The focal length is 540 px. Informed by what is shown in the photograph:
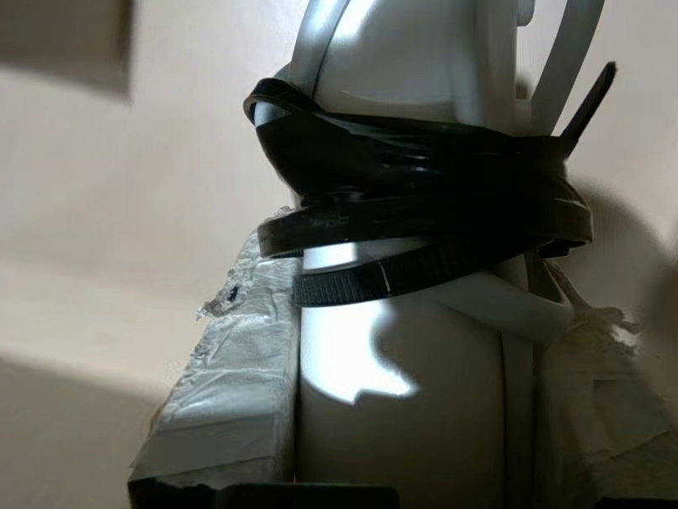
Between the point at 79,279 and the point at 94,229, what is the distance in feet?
0.093

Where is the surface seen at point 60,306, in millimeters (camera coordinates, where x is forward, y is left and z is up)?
(273, 141, -27)

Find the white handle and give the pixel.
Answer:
(400, 424)

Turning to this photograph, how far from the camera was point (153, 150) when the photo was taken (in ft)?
0.795

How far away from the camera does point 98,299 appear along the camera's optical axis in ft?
0.882

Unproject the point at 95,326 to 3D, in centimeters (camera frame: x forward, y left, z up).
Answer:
(27.4, 12.4, -3.7)

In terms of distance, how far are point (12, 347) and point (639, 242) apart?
31.0 cm

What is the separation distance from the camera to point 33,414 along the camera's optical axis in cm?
25.4

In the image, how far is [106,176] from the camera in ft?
0.817

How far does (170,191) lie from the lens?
24.7 cm

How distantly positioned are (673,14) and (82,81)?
0.794 ft

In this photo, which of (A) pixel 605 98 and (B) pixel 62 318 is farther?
(B) pixel 62 318

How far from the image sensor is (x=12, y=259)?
10.60 inches

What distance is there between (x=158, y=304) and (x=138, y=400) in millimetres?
52

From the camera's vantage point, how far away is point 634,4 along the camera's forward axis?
198 millimetres

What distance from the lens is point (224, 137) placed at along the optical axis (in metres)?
0.236
